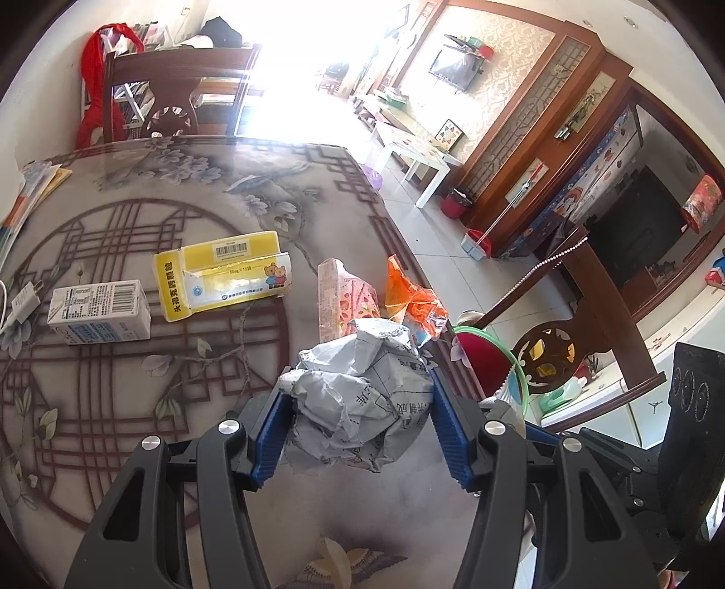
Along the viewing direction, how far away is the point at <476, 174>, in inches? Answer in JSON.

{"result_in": 87.4}

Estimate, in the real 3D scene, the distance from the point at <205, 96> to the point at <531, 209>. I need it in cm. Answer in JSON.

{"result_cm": 258.9}

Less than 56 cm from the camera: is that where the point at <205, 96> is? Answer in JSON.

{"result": false}

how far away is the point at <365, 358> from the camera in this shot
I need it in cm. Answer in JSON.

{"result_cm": 10.1}

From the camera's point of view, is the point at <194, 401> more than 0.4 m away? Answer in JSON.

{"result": false}

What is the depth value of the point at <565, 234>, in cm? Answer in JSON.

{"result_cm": 256.3}

